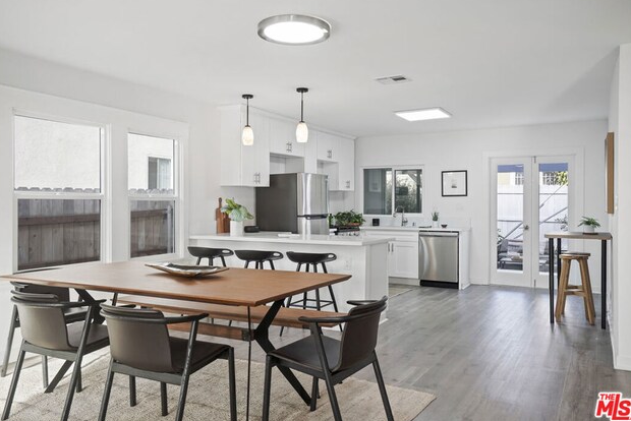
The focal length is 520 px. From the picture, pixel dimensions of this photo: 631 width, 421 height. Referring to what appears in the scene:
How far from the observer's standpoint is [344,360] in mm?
2480

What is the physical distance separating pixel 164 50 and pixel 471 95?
10.7 feet

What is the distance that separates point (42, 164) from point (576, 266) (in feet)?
22.4

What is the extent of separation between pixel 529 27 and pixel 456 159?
15.9ft

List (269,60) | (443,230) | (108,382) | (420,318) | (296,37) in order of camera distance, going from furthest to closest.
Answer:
(443,230)
(420,318)
(269,60)
(296,37)
(108,382)

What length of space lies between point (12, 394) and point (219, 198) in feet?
11.8

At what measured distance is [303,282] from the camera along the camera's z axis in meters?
3.10

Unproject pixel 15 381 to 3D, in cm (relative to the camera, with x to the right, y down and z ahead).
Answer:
(-176, 101, 305)

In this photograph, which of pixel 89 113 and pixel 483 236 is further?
pixel 483 236

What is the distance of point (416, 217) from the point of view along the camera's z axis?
864 cm

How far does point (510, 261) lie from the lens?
313 inches

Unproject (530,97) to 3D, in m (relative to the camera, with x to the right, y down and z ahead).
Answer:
(2.37, -1.25, 5.69)

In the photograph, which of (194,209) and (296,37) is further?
(194,209)

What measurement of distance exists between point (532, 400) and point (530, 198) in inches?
199

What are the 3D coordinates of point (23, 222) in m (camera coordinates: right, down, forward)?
(-2.39, 0.10, 4.26)

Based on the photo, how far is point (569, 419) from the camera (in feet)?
9.74

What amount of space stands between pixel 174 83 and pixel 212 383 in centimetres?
299

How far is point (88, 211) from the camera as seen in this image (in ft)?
15.8

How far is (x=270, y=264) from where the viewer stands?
5781mm

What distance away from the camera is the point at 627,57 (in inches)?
152

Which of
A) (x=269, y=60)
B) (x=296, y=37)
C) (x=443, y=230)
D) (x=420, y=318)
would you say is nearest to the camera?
(x=296, y=37)

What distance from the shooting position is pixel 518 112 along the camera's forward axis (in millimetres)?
6616

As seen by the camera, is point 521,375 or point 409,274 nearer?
point 521,375
